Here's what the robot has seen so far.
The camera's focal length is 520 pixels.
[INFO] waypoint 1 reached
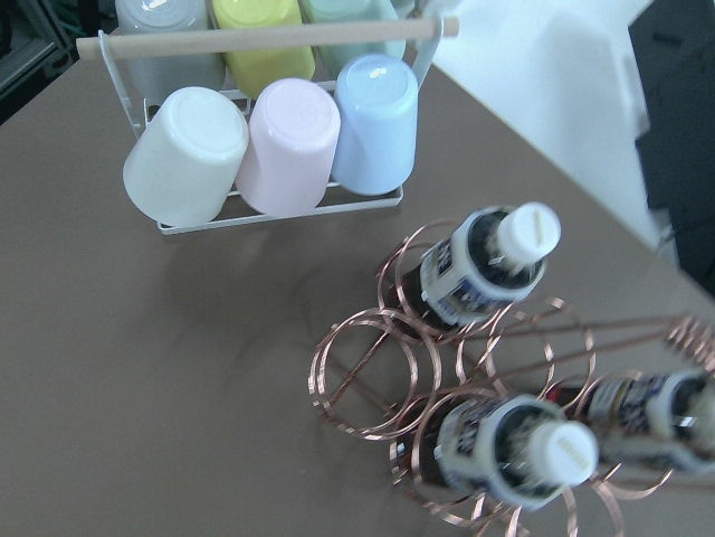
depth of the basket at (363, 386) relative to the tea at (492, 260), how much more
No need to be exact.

about 14 cm

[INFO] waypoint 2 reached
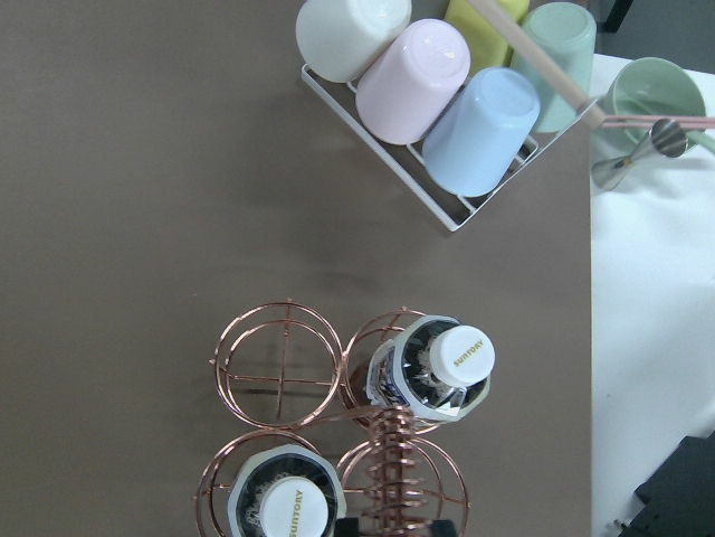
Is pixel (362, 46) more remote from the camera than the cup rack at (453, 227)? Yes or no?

no

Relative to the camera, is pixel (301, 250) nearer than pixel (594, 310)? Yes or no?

yes

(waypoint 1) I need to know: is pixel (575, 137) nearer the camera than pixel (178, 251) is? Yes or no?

no

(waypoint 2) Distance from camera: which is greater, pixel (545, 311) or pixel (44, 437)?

pixel (545, 311)

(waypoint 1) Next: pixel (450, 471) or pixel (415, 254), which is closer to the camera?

pixel (450, 471)

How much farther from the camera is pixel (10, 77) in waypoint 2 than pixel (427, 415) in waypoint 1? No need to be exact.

7 cm

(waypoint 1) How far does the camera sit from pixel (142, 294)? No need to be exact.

about 45 cm

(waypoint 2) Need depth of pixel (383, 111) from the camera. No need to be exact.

about 44 cm

